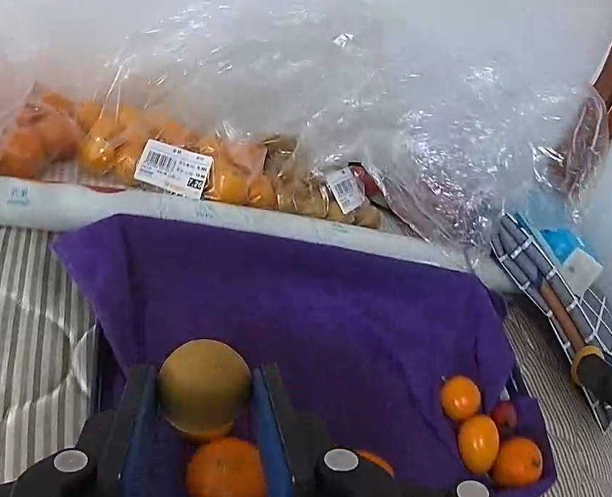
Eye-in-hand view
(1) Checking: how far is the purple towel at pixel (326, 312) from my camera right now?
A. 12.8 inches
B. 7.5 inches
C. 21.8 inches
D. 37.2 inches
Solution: A. 12.8 inches
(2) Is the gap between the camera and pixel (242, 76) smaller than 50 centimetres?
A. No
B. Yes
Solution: B. Yes
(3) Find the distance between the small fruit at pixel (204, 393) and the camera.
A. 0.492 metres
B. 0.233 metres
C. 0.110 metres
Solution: C. 0.110 metres
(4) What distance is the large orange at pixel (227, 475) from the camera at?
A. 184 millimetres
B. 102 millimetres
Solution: A. 184 millimetres
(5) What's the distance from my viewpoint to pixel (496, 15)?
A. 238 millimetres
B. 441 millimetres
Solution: B. 441 millimetres
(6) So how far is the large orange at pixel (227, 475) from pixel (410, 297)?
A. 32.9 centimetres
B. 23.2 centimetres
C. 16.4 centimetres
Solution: B. 23.2 centimetres
